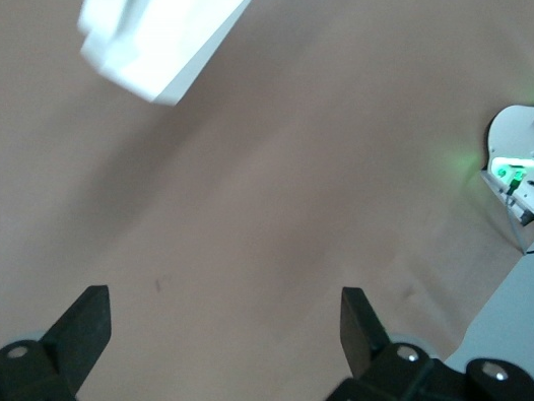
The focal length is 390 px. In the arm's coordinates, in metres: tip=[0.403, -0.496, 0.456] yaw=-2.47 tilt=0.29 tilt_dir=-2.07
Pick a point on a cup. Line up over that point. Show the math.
Cup: pixel (177, 5)
Going straight down, the gripper lands at: (166, 210)
Gap right in the picture ≈ -0.009 m (measured in the arm's xy plane; from this camera angle, the point appears right of the landing spot)
Gap up in the picture ≈ 0.166 m
Picture right, in the arm's axes = (cos(yaw), sin(yaw)) = (cos(-2.47), sin(-2.47)) = (-0.783, -0.622)
Picture up, in the arm's axes = (-sin(yaw), cos(yaw)) = (0.622, -0.783)
Move = gap right × picture right + gap up × picture up = -0.009 × (-0.783, -0.622) + 0.166 × (0.622, -0.783) = (0.110, -0.124) m
New position = tip + move = (0.403, -0.496) + (0.110, -0.124) = (0.513, -0.620) m
Distance to move = √(0.110² + (-0.124)²) = 0.166 m
Lined up already (within 0.02 m)? 0.166 ≥ 0.02, so no
